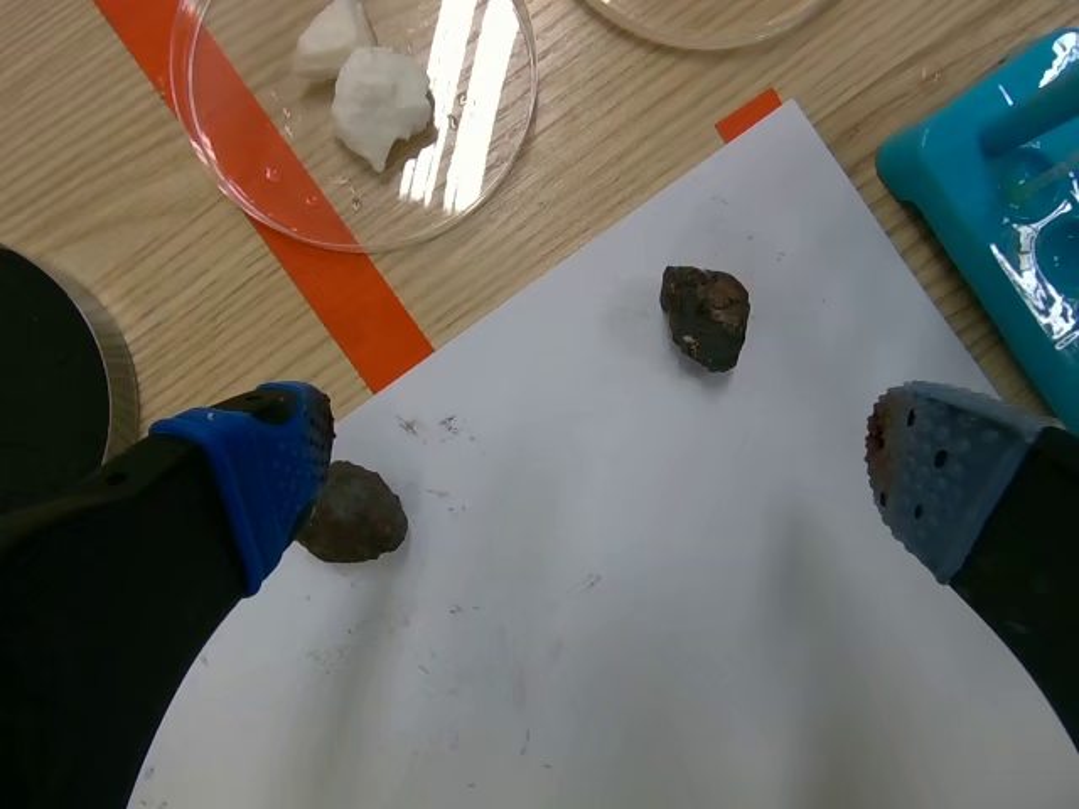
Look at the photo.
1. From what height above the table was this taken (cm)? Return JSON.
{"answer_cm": 17.6}
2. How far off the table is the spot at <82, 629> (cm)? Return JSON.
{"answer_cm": 11.1}
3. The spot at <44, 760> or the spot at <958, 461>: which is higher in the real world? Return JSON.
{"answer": "spot at <44, 760>"}
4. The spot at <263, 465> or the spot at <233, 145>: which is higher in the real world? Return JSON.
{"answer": "spot at <263, 465>"}
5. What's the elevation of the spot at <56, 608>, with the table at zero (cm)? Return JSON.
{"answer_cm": 11.4}
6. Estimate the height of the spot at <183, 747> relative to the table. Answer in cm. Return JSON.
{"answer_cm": 0.0}
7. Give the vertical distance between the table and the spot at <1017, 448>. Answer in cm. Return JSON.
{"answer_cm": 10.3}
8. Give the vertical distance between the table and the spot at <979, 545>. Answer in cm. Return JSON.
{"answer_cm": 9.4}
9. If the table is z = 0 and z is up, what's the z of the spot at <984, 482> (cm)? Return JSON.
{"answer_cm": 9.8}
